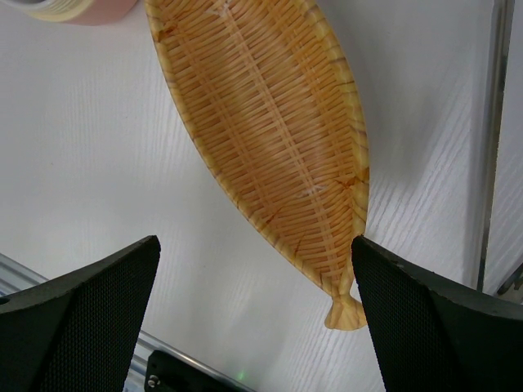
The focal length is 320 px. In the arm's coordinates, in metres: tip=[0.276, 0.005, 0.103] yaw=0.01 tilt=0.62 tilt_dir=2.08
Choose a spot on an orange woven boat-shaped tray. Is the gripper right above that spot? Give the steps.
Orange woven boat-shaped tray: pixel (261, 139)
Going straight down, the gripper lands at: (292, 192)
Gap right in the image ~ -0.024 m
Gap up in the image ~ 0.034 m
Image right, in the arm's axes = (cos(yaw), sin(yaw)) = (cos(0.01), sin(0.01)) = (1.000, 0.010)
Image up, in the arm's axes = (-sin(yaw), cos(yaw)) = (-0.010, 1.000)
Move = gap right * image right + gap up * image up = -0.024 * (1.000, 0.010) + 0.034 * (-0.010, 1.000) = (-0.024, 0.034) m
Target = tip + move = (0.276, 0.005) + (-0.024, 0.034) = (0.252, 0.039) m
Distance to move = sqrt((-0.024)**2 + 0.034**2) = 0.042 m
Lined up (within 0.02 m)? 0.042 >= 0.02, so no
